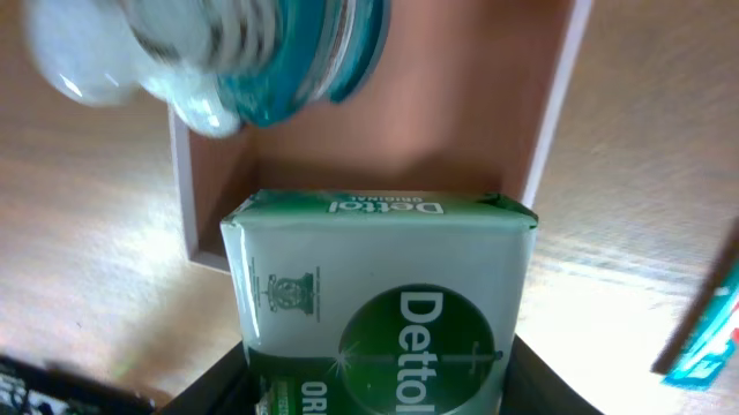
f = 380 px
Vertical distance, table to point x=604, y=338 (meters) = 0.000
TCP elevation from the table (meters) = 0.197
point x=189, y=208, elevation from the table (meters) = 0.082
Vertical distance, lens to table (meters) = 0.271
